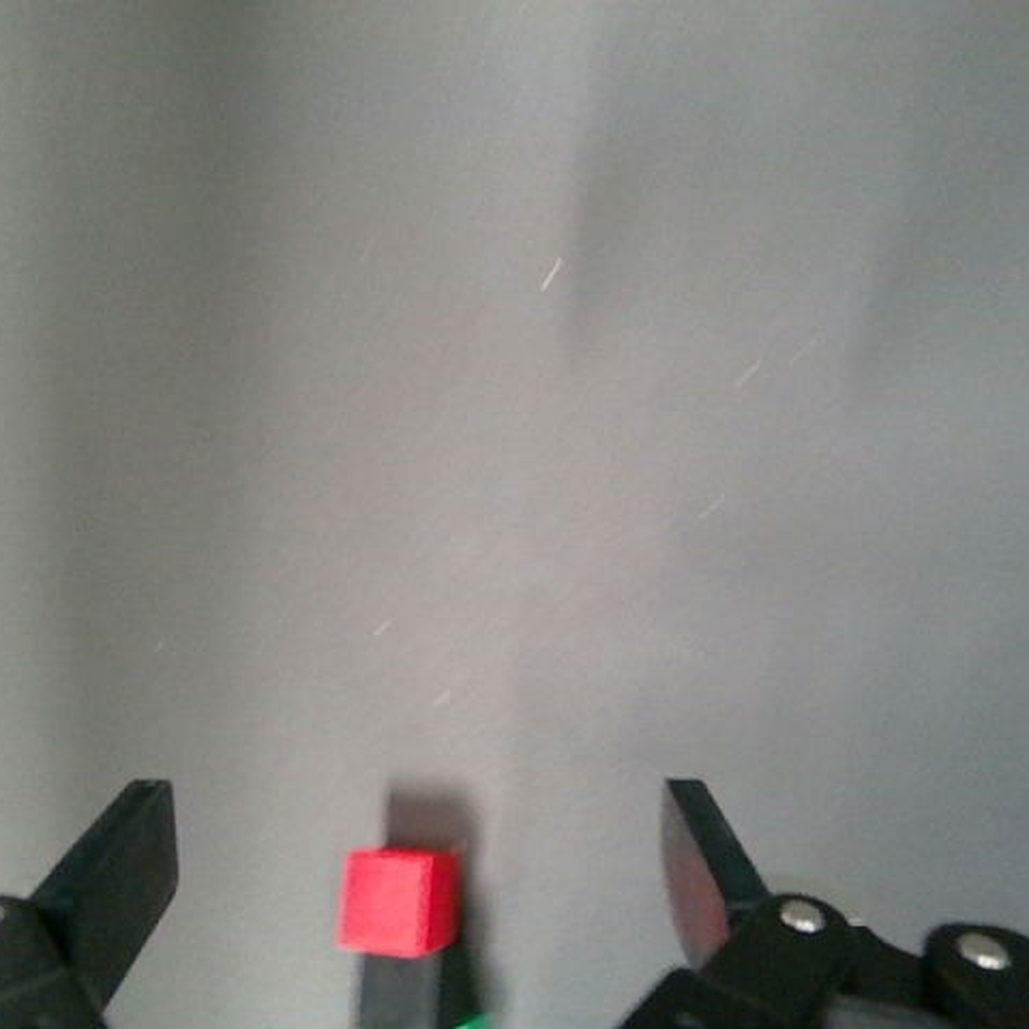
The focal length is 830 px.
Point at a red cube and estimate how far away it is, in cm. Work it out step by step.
Pixel: (399, 890)
Edges: (341, 903), (455, 903)
Apparent span = 455 - 341 = 114 px
Actual span: about 4.7 cm
Distance = focal length * actual span / apparent span = 830 * 4.7 / 114 = 34.2 cm
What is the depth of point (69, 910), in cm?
11.5
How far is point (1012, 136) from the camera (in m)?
0.229
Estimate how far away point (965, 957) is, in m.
0.094
